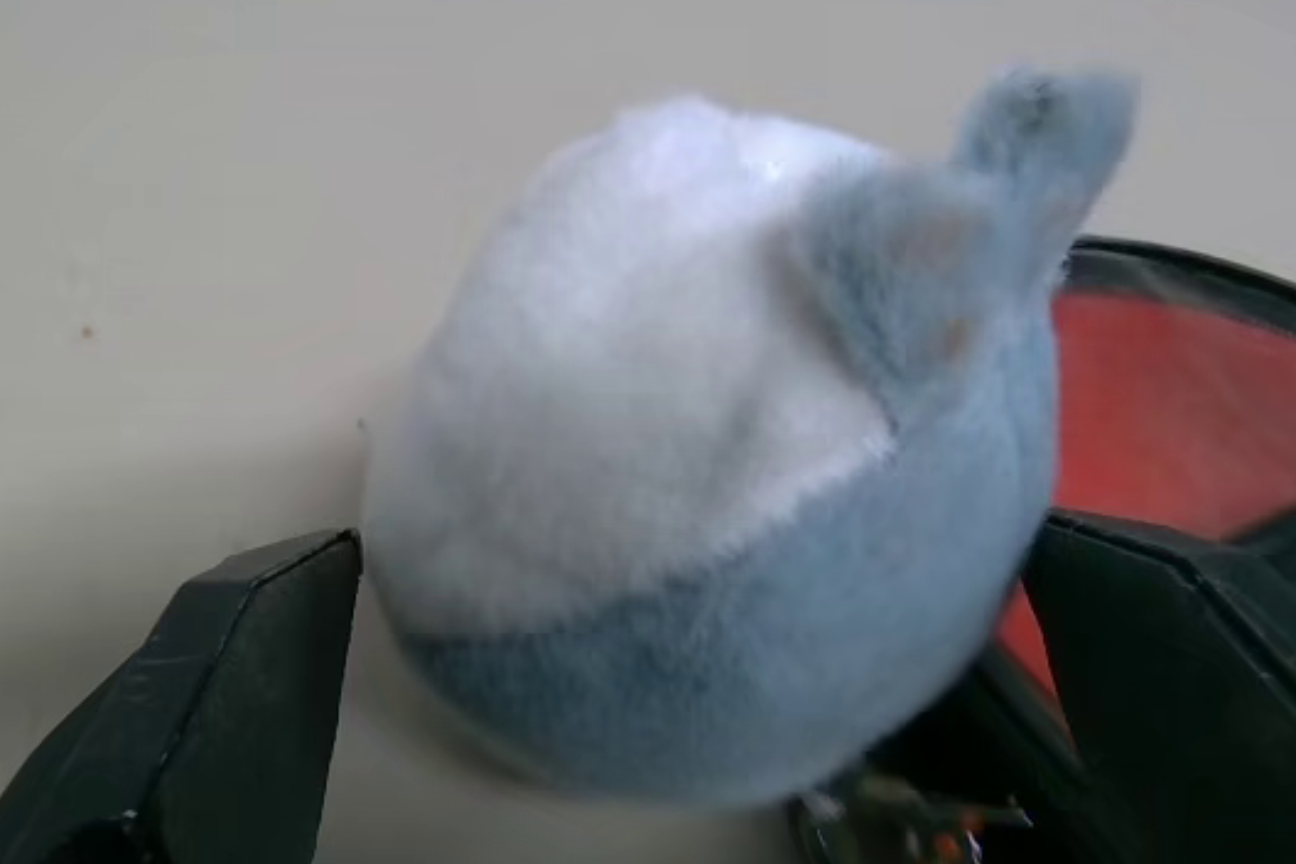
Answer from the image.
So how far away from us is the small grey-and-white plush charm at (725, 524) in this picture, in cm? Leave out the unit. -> 7.0
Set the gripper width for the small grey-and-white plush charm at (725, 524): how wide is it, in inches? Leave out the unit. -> 2.4
